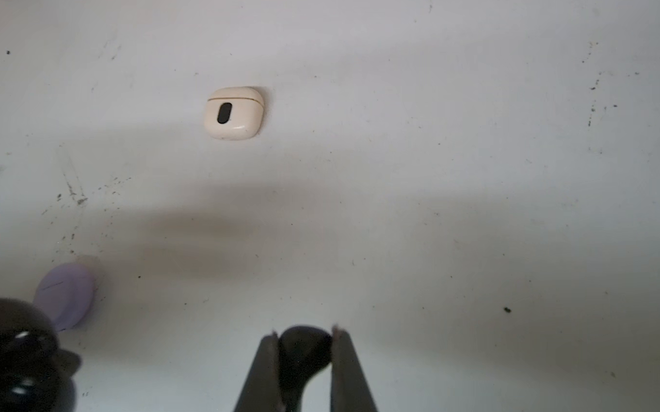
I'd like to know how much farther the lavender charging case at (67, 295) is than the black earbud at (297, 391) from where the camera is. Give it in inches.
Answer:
6.2
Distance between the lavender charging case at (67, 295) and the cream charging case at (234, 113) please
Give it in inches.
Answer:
7.4
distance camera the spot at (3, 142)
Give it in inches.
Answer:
13.7
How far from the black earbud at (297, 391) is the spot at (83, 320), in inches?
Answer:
10.3
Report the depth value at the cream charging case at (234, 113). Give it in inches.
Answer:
10.3
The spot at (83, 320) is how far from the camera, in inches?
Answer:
10.4
